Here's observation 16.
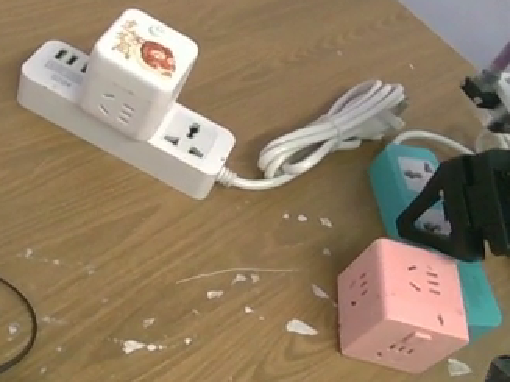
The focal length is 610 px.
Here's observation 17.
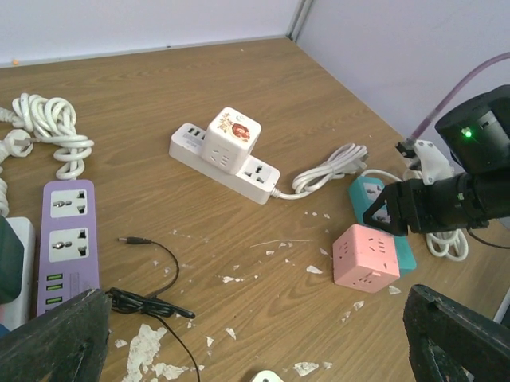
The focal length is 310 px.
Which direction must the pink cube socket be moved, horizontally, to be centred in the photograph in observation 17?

Left

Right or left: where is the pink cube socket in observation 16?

Right

